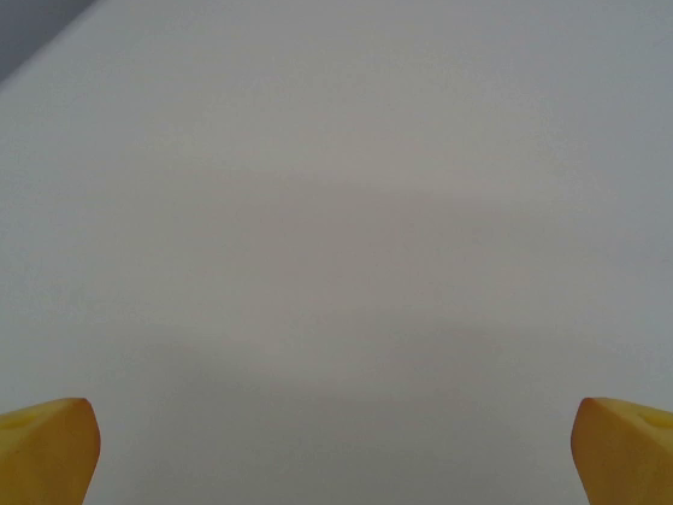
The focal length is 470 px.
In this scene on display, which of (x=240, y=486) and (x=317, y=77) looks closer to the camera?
(x=240, y=486)

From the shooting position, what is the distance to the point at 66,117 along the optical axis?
29.5 centimetres

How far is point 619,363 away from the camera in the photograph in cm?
18.3

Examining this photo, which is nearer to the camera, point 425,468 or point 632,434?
point 632,434

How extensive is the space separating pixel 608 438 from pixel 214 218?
0.195 metres

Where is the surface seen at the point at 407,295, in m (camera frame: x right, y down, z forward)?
(0.031, 0.019, 0.206)

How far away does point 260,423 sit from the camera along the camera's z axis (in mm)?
173

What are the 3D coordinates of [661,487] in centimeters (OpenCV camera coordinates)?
(4.9, 3.5, 7.1)

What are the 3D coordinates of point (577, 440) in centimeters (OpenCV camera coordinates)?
(4.9, 3.8, 9.5)

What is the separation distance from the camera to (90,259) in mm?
223

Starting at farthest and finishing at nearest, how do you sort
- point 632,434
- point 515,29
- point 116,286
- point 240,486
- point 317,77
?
point 515,29, point 317,77, point 116,286, point 240,486, point 632,434

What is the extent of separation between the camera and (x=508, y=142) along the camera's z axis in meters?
0.269

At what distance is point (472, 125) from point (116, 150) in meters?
0.211

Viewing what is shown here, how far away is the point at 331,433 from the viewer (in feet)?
0.559

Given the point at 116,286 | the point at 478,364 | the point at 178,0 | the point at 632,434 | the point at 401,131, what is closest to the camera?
the point at 632,434

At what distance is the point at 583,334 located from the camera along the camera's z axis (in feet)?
0.628

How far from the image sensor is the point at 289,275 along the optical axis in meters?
0.214

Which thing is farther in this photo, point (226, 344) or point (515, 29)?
point (515, 29)

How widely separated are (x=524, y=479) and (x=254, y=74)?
282 millimetres

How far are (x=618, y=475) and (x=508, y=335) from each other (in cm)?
11.3

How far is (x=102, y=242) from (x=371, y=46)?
23.0 centimetres

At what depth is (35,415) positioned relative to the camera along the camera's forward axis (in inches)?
3.24

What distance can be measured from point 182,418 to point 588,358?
15.7 centimetres
